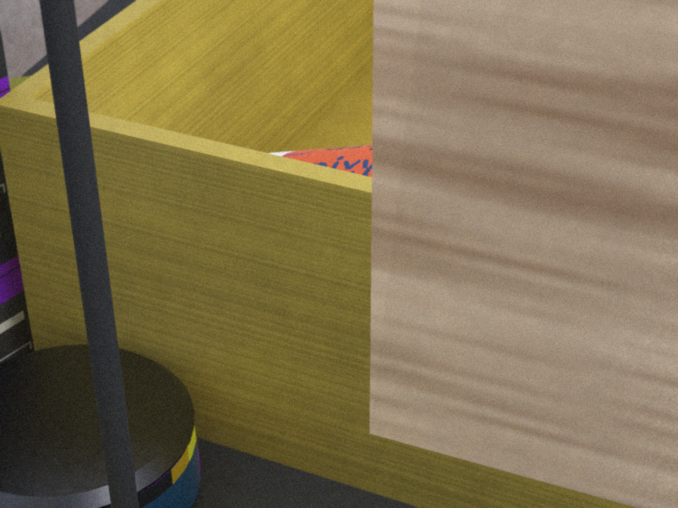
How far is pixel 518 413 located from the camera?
290 millimetres

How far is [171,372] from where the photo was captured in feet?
1.691

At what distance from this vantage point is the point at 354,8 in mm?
723

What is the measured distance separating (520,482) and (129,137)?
0.165 m

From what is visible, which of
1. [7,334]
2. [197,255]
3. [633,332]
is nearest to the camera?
[633,332]

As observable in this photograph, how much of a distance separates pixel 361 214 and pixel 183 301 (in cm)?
8.4

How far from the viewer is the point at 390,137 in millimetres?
271

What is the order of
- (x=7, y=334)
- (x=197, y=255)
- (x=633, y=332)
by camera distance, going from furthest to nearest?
1. (x=7, y=334)
2. (x=197, y=255)
3. (x=633, y=332)

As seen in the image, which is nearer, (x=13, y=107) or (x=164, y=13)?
(x=13, y=107)

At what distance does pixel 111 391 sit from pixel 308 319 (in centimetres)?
13.8

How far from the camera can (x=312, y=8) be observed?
0.680m

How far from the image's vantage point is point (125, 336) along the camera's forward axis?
0.524 meters

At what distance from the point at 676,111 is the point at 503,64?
30 mm

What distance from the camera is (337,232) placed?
456 millimetres

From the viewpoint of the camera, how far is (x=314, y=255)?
0.465 metres

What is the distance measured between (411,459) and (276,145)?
22.6 centimetres

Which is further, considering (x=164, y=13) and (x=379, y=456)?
(x=164, y=13)

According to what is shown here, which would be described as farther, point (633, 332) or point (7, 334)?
point (7, 334)

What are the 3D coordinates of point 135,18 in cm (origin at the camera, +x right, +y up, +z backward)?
(-7.4, 8.6, -54.5)

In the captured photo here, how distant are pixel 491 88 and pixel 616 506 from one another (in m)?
0.240

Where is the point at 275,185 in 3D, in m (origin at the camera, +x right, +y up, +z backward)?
(-0.019, 0.021, -0.458)

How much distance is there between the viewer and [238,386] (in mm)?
512

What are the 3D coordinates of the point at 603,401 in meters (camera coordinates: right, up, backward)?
(0.049, -0.027, -0.280)
